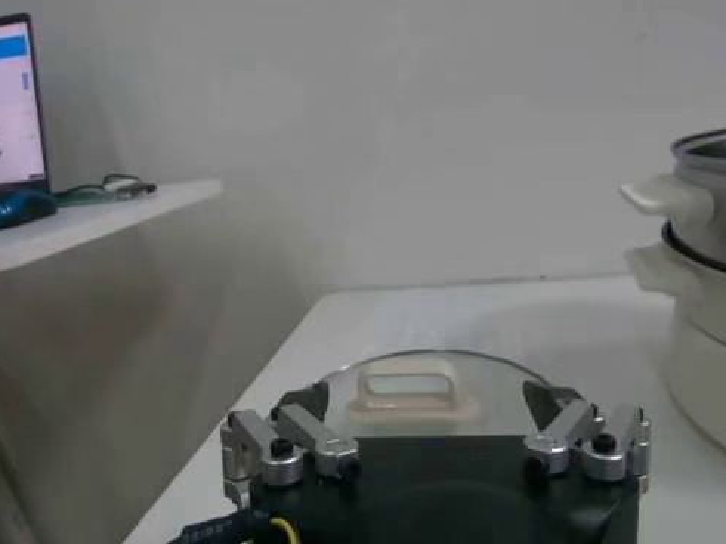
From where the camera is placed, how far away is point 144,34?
0.735 meters

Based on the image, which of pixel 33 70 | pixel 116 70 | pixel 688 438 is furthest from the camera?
pixel 116 70

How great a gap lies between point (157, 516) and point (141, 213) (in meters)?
0.291

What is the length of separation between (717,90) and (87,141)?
92.2cm

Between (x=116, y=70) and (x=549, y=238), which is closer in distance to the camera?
(x=549, y=238)

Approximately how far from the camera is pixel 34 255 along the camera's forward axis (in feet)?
1.327

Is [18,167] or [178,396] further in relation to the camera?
[178,396]

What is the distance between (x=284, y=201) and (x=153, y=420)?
21.09 inches

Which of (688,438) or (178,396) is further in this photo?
(178,396)

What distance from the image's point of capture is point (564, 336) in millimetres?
549

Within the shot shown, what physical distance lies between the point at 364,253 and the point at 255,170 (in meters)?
0.211

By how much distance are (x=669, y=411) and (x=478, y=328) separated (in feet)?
0.793

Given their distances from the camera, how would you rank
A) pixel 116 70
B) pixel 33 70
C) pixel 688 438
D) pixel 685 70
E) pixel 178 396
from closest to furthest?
pixel 688 438 < pixel 685 70 < pixel 33 70 < pixel 116 70 < pixel 178 396

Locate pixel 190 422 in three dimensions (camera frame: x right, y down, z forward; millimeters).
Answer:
(-331, 289, 959)

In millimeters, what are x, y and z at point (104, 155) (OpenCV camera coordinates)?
(-414, -186, 815)

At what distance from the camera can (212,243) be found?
822mm

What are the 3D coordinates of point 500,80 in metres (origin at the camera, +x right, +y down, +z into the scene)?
(0.186, -0.258, 0.642)

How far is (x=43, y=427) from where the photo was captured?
105.2 centimetres

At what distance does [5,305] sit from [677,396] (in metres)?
1.100

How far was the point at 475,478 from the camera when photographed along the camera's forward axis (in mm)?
141

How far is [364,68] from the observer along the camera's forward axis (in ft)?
2.225

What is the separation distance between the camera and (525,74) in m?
0.633

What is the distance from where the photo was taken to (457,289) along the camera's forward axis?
0.731 metres
